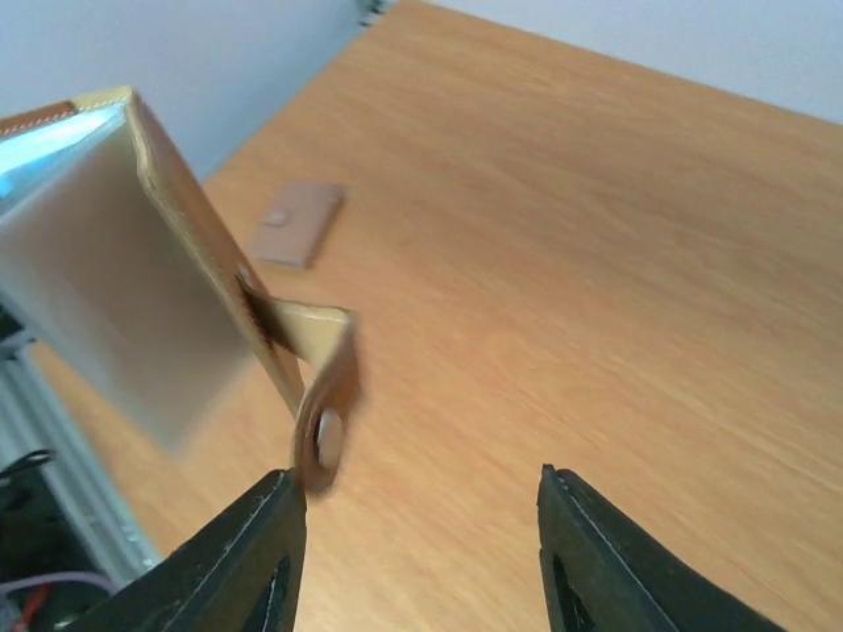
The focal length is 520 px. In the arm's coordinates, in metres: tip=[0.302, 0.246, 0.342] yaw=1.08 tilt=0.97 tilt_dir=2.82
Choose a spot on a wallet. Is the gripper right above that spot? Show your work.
Wallet: pixel (88, 190)
Spot straight below the gripper: (528, 569)
Error right in the picture ≈ -0.088 m
Error up in the picture ≈ 0.079 m
Picture right, in the arm's axes = (cos(yaw), sin(yaw)) = (cos(1.08), sin(1.08)) = (0.471, 0.882)
Picture up, in the arm's axes = (-sin(yaw), cos(yaw)) = (-0.882, 0.471)
Move = error right · picture right + error up · picture up = -0.088 · (0.471, 0.882) + 0.079 · (-0.882, 0.471) = (-0.111, -0.040) m
Target = tip + move = (0.302, 0.246) + (-0.111, -0.040) = (0.191, 0.206) m
Distance to move = √((-0.111)² + (-0.040)²) = 0.118 m
Lined up (within 0.02 m)? 0.118 ≥ 0.02, so no
